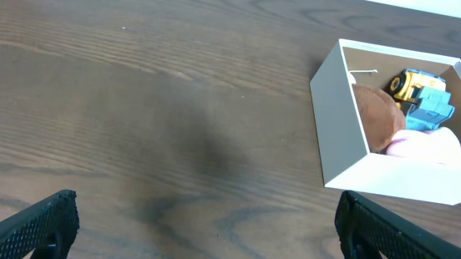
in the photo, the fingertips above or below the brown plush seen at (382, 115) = Below.
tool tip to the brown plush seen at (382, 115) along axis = 9.4 inches.
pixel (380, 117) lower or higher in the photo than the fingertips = Higher.
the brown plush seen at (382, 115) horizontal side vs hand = Right.
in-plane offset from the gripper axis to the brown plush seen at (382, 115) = Right 9.1 inches / down 3.5 inches.
